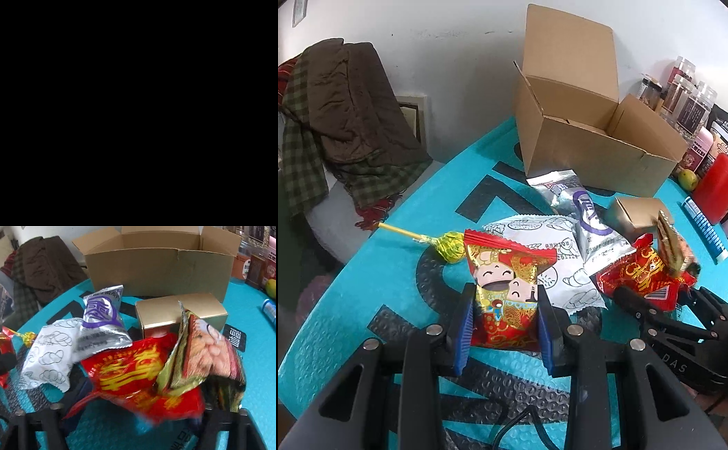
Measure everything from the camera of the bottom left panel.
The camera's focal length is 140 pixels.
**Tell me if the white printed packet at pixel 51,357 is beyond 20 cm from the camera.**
No.

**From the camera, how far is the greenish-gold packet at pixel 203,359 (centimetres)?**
~8.3 cm.

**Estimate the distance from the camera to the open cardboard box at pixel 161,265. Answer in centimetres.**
~16.4 cm.

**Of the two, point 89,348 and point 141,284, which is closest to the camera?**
Point 89,348.

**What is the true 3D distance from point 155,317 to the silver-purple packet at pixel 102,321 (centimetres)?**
~5.3 cm.

